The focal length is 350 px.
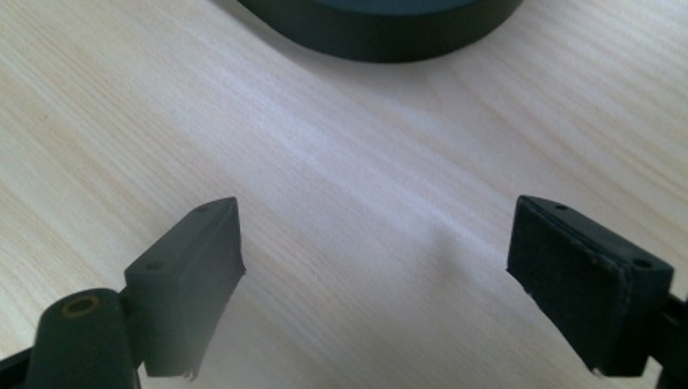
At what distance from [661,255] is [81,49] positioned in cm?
24.5

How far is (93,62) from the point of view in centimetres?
14.6

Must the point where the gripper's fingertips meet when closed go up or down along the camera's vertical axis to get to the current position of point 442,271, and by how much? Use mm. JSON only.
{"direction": "down", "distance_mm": 22}

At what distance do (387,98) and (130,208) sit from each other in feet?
0.358

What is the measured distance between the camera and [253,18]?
5.91 inches

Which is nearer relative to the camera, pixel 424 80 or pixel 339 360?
pixel 339 360

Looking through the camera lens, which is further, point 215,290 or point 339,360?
point 339,360

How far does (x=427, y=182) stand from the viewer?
136mm

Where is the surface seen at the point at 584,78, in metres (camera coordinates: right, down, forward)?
(0.100, -0.048, 0.145)

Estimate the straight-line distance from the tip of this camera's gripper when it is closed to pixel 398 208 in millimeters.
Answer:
25

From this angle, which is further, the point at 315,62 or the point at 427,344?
the point at 315,62

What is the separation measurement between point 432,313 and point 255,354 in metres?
0.065

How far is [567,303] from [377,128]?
0.089 metres

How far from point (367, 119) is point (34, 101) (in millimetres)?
136

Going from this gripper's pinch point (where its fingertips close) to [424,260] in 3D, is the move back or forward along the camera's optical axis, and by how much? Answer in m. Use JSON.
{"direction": "forward", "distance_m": 0.018}

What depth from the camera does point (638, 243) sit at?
0.132 metres

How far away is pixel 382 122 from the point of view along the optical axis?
0.463 feet

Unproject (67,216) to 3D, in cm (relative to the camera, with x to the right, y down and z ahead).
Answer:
(-10.6, 0.9, 13.4)

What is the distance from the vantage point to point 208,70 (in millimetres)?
145

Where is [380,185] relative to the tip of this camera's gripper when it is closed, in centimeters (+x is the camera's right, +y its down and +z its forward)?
(0.5, -1.0, 2.4)

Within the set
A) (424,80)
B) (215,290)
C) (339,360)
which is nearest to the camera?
(215,290)

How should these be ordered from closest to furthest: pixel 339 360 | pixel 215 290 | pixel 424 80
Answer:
pixel 215 290 → pixel 339 360 → pixel 424 80

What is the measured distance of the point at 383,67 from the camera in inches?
5.74

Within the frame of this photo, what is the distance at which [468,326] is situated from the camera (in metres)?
0.127

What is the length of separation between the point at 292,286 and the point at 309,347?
0.88 inches

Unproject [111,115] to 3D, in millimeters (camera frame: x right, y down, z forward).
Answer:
(-94, -32, 142)

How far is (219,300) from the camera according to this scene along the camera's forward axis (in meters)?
0.083
